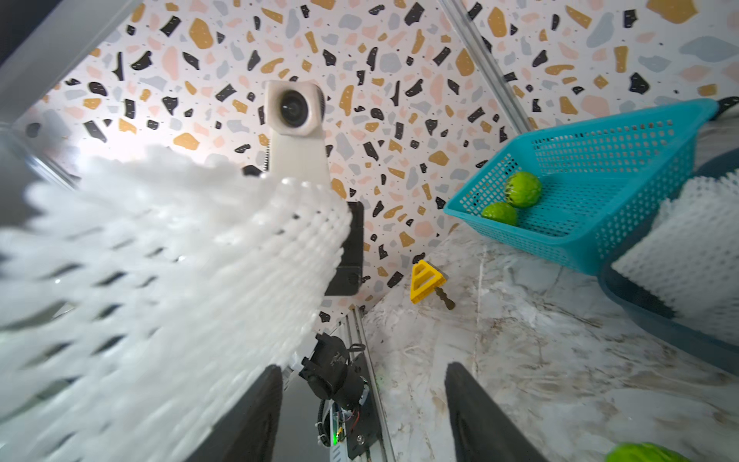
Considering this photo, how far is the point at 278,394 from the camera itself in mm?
89

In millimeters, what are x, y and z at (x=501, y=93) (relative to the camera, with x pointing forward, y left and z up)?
(745, -396, 365)

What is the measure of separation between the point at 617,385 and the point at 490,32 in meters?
0.742

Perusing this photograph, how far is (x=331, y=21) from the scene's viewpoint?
68.5 centimetres

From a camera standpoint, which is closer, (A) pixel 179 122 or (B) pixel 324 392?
(B) pixel 324 392

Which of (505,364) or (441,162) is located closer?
(505,364)

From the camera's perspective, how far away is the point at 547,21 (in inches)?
21.39

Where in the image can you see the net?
(159,280)

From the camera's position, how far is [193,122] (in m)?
0.688

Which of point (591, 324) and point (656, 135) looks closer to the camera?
point (591, 324)

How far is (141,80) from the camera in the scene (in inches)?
25.80

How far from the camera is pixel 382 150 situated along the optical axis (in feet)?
2.505

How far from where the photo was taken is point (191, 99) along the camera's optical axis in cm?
67.9

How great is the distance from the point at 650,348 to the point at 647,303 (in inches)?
1.79

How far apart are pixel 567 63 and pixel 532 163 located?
0.673 feet

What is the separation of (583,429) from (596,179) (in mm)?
425

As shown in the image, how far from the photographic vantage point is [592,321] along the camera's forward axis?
337mm

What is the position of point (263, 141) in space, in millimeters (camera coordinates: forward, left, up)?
(720, 279, 229)
